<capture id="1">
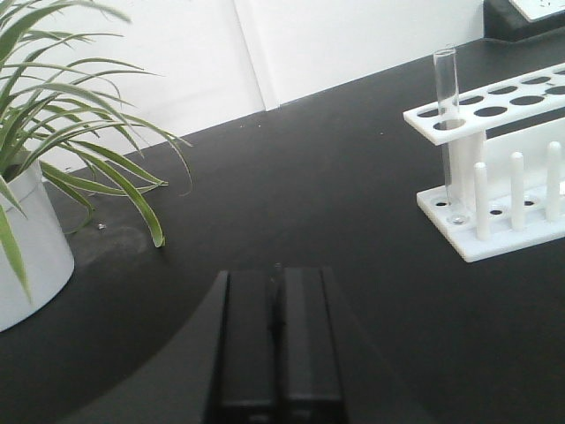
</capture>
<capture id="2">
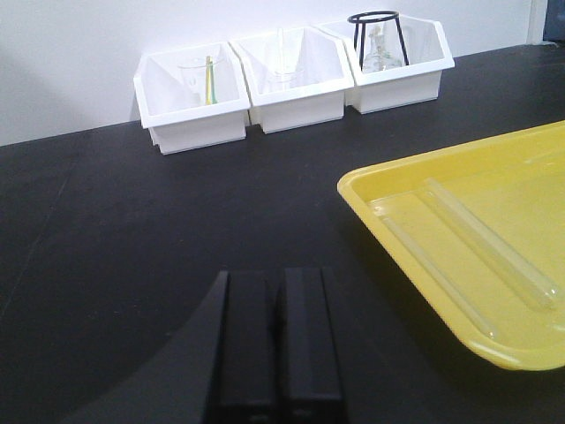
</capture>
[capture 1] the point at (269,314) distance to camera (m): 0.098
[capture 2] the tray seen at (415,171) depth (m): 0.460
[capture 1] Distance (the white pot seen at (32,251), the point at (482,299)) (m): 0.392
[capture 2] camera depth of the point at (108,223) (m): 0.497
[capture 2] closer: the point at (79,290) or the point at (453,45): point at (79,290)
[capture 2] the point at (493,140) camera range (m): 0.476
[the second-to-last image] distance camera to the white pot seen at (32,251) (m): 0.420
